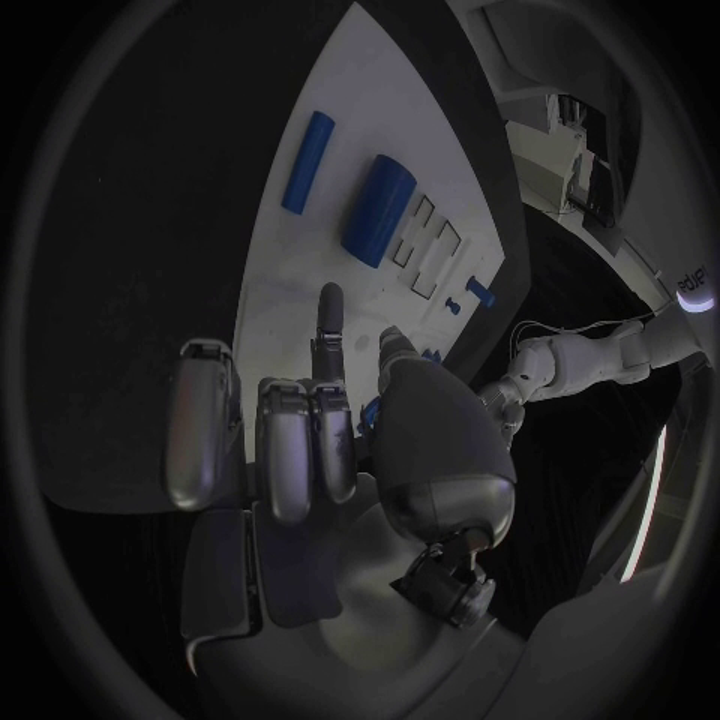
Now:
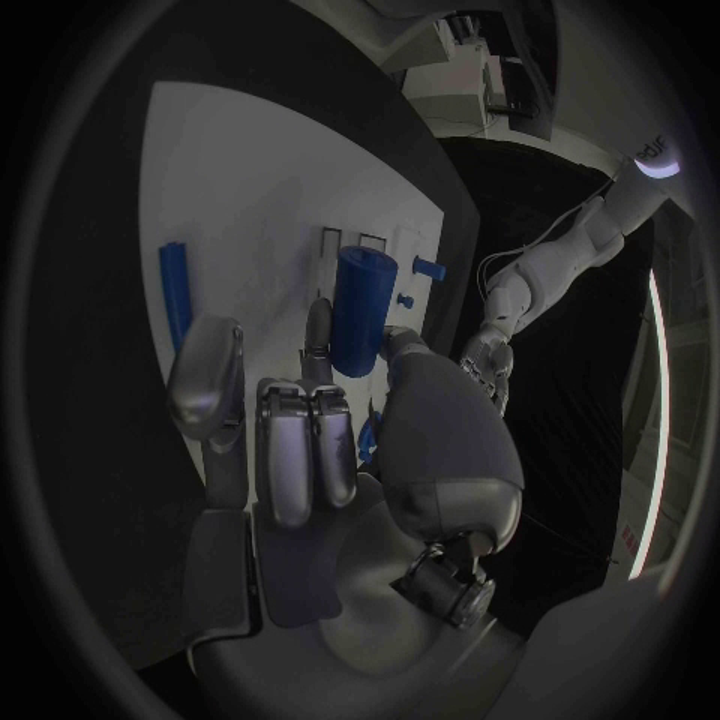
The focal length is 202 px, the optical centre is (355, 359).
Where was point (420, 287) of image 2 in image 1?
[468, 302]
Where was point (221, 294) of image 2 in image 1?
[333, 186]
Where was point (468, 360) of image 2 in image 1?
[482, 401]
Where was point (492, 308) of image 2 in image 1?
[519, 364]
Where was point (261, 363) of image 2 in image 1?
[334, 268]
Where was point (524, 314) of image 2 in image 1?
[543, 386]
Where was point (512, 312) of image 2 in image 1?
[534, 377]
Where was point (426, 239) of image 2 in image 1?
[486, 267]
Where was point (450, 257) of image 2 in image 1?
[496, 300]
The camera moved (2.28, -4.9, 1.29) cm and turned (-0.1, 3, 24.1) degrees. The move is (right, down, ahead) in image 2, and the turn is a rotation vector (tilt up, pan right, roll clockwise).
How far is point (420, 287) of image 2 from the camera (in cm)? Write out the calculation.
Same point in image 1: (468, 302)
Lens distortion: too large to triangulate
Depth ~ 30.5 cm
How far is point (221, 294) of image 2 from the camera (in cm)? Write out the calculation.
Same point in image 1: (333, 186)
Lens distortion: too large to triangulate
Depth ~ 10.6 cm
